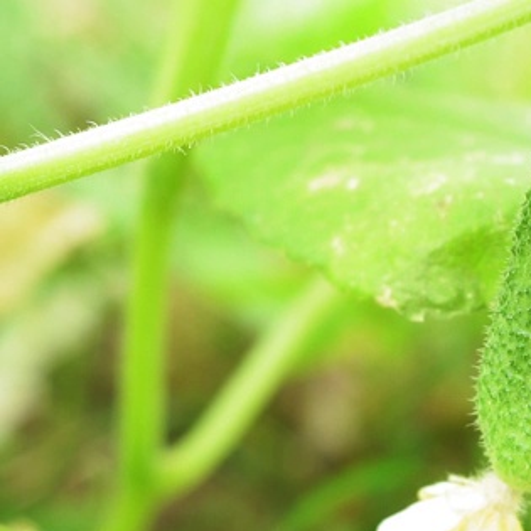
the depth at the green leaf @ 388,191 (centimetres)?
approximately 43.8 centimetres
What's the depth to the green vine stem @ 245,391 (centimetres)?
approximately 54.9 centimetres
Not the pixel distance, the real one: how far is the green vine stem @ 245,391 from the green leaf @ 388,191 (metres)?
approximately 0.126 metres
